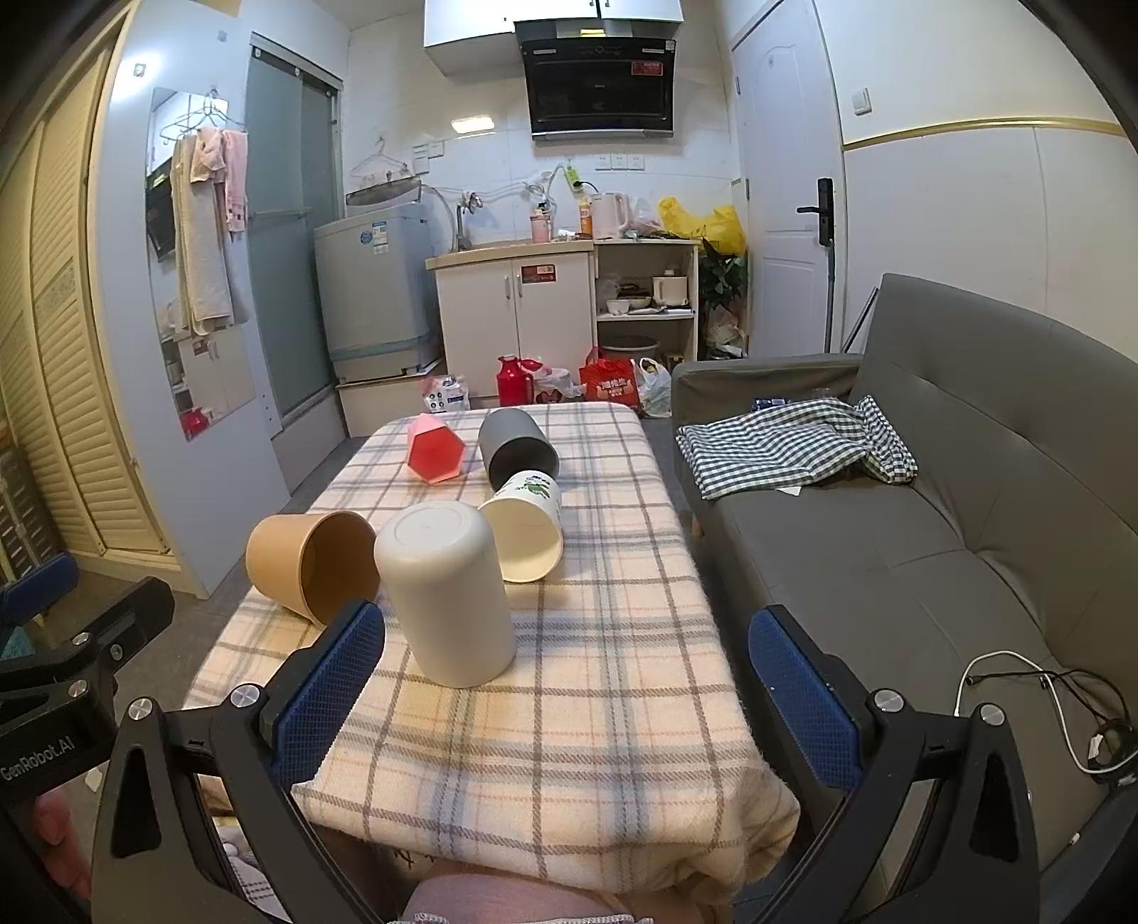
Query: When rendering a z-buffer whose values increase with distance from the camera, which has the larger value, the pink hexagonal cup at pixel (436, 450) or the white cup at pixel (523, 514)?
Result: the pink hexagonal cup
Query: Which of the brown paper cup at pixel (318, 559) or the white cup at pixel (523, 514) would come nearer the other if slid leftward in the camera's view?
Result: the white cup
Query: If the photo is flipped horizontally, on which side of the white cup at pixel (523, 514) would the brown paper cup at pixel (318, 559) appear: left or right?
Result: right
